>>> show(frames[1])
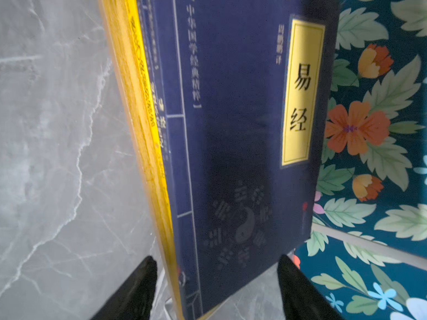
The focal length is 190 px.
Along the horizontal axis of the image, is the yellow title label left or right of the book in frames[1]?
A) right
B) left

A

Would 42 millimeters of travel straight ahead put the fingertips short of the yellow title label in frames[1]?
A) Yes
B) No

A

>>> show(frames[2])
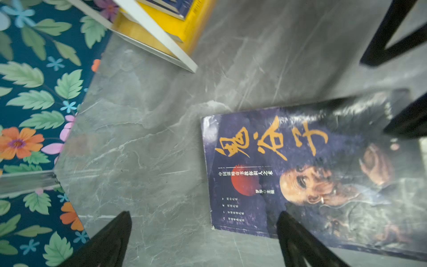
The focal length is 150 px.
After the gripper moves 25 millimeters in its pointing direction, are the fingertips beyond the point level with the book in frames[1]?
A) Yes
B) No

B

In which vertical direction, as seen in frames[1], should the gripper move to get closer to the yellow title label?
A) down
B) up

B

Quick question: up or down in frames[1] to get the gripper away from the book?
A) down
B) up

A

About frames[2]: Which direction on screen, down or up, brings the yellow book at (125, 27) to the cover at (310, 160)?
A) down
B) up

A

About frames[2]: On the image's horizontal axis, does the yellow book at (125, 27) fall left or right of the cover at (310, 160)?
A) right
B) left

B

